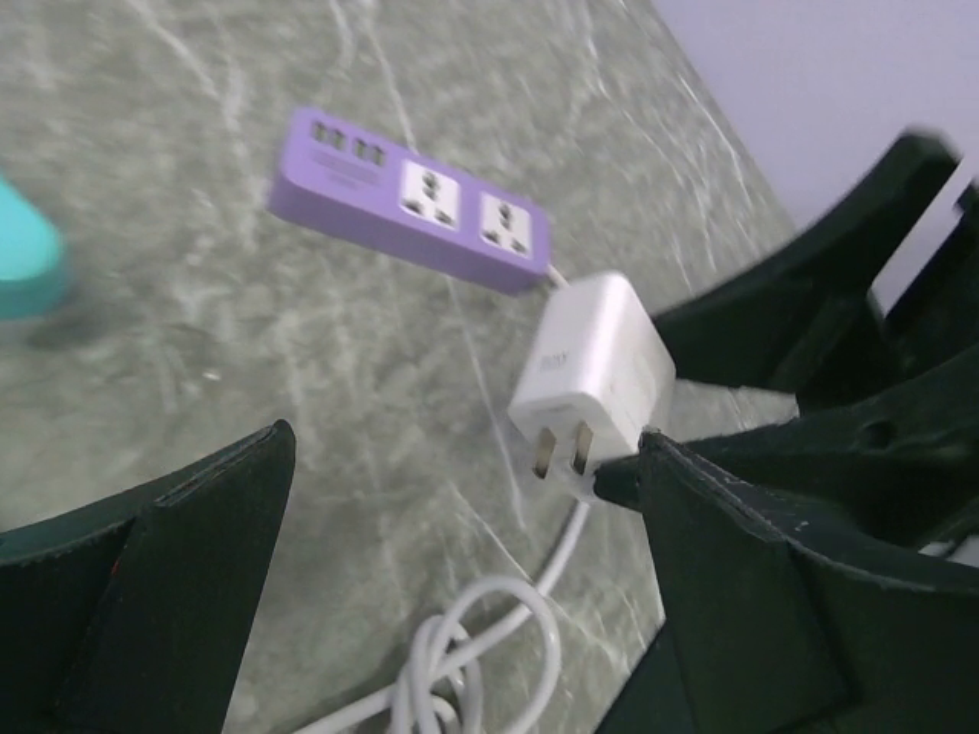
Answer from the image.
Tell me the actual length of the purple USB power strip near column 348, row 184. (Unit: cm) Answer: 15.9 centimetres
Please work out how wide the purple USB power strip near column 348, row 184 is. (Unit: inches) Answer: 2.2 inches
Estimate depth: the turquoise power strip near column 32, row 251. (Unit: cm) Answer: 18.4 centimetres
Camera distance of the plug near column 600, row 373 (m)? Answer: 0.172 metres
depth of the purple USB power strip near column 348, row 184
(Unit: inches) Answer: 11.7 inches
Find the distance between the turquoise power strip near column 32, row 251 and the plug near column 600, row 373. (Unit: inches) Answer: 7.0 inches
